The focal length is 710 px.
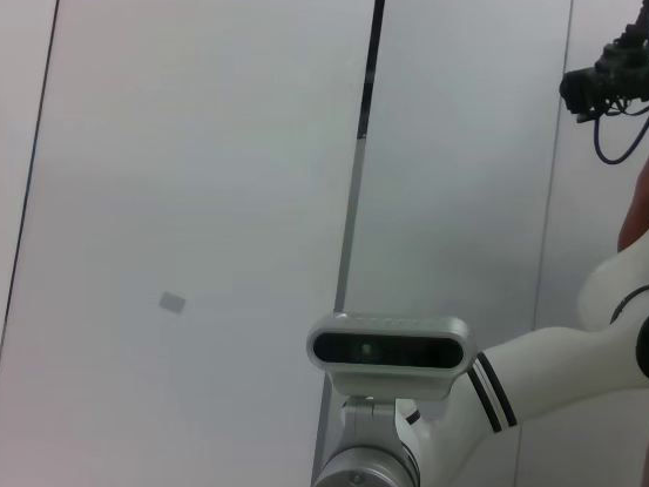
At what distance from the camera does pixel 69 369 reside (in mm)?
856

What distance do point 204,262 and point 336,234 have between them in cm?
16.8

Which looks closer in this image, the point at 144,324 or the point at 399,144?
the point at 144,324

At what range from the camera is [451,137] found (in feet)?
4.811

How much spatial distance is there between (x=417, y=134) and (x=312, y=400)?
0.744 metres

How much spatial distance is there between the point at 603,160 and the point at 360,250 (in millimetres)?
515

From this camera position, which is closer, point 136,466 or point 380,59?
point 136,466

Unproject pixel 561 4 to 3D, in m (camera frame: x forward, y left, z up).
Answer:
(1.499, -0.482, 0.488)

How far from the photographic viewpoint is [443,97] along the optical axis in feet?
4.834

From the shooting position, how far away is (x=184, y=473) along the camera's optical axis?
860 millimetres

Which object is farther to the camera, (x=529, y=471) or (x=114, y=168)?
(x=529, y=471)

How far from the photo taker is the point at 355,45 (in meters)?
0.919

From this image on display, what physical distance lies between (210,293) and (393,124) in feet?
2.353

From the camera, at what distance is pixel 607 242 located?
145.8cm

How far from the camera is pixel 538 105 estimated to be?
4.851 ft

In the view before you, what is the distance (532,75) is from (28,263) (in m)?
1.063

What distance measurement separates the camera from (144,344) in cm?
86.8

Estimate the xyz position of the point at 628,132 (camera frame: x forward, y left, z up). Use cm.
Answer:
(149.1, -61.5, 22.6)

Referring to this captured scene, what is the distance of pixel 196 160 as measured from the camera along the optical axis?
888 millimetres

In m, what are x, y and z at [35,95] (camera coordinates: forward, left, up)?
(0.851, 0.344, 0.176)

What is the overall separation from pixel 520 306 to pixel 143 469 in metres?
0.857
